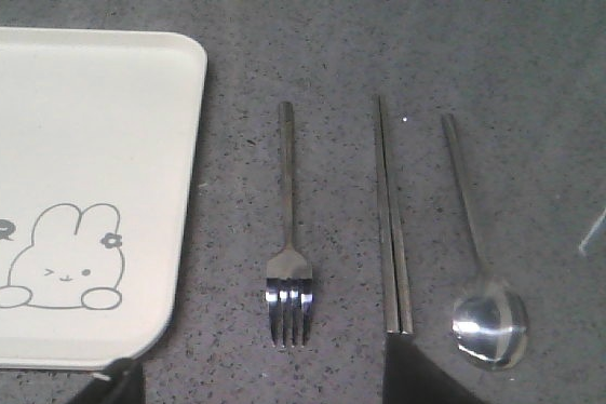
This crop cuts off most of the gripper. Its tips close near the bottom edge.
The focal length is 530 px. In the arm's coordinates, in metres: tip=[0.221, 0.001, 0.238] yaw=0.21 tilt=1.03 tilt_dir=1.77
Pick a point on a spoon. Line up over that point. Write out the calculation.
Spoon: pixel (489, 313)
Spot straight below the gripper: below the picture
Offset right in the picture ≈ 0.114 m
Offset up in the picture ≈ 0.094 m
Picture right, in the arm's axes = (cos(yaw), sin(yaw)) = (cos(0.21), sin(0.21)) = (0.978, 0.208)
Picture up, in the arm's axes = (-sin(yaw), cos(yaw)) = (-0.208, 0.978)
Move = offset right × picture right + offset up × picture up = 0.114 × (0.978, 0.208) + 0.094 × (-0.208, 0.978) = (0.092, 0.116) m
Goal = tip + move = (0.221, 0.001) + (0.092, 0.116) = (0.313, 0.117) m
Distance to move = √(0.092² + 0.116²) = 0.148 m
Lined up before the move (within 0.02 m)? 0.148 ≥ 0.02, so no
